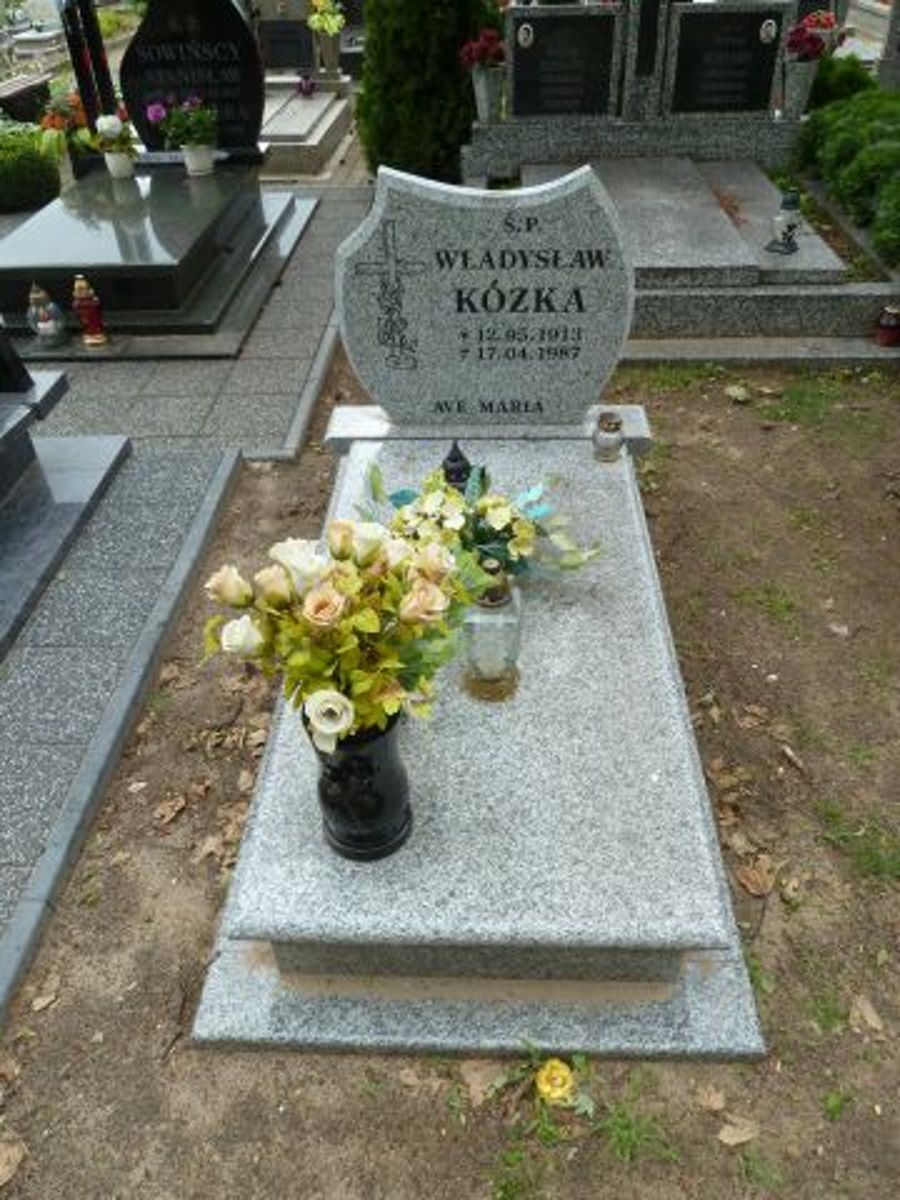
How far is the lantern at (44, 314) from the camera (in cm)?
332.3
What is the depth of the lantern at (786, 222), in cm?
315.7
